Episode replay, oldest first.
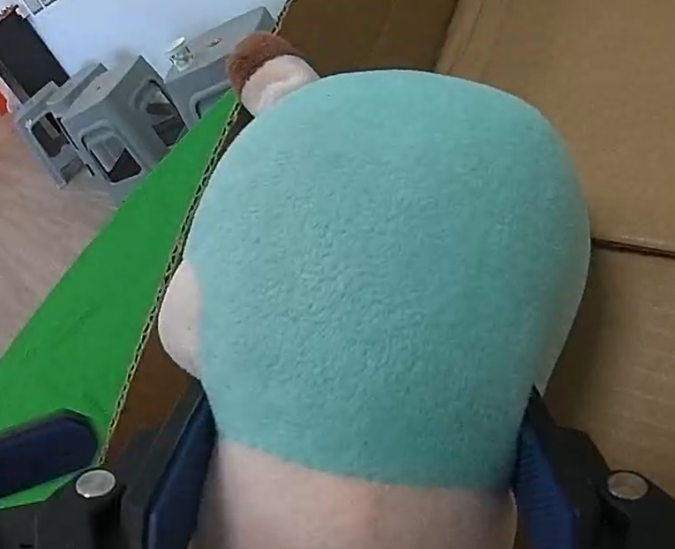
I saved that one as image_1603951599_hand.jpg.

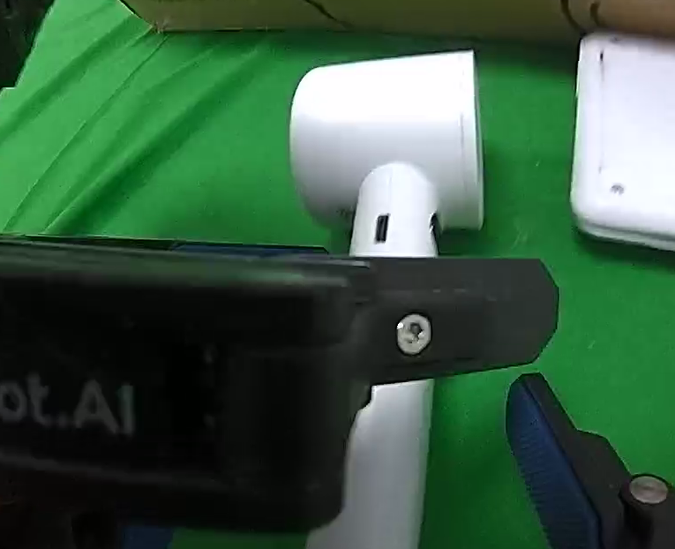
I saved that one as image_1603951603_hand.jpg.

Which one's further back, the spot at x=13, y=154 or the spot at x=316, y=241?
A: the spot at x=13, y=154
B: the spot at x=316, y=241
A
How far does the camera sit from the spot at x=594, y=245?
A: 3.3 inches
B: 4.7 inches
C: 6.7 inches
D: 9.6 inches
C
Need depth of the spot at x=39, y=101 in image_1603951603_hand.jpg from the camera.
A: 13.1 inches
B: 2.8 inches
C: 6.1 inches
A
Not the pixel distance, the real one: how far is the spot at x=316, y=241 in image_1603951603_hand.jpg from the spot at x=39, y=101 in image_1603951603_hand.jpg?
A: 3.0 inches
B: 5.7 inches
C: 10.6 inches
C
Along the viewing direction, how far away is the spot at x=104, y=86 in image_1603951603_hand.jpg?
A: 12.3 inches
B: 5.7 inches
A
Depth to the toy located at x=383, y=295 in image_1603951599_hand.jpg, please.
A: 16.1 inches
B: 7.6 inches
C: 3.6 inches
C
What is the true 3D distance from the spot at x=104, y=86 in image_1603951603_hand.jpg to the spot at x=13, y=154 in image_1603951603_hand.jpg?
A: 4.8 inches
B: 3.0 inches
B
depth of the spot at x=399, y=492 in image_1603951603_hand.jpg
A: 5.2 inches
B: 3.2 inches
A
